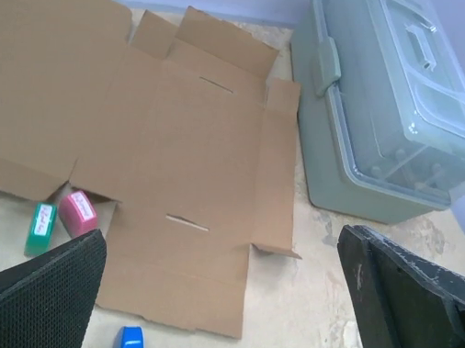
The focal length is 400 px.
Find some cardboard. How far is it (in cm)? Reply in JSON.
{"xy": [13, 94], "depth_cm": 47.1}
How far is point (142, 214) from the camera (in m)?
0.476
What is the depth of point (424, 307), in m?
0.089
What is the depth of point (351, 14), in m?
0.639
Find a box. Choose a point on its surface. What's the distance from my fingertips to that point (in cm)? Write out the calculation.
Where the fingertips would meet: pixel (229, 231), depth ≈ 14.8 cm
Box: pixel (400, 149), depth ≈ 48.9 cm
Ahead = object depth - fingertip depth = 48.9 - 14.8 = 34.1 cm
Right of the fingertips ≈ 19.3 cm
Down from the fingertips ≈ -4.6 cm
Distance = sqrt(ahead^2 + right^2 + down^2) = sqrt(34.1^2 + 19.3^2 + (-4.6)^2) = 39.5 cm
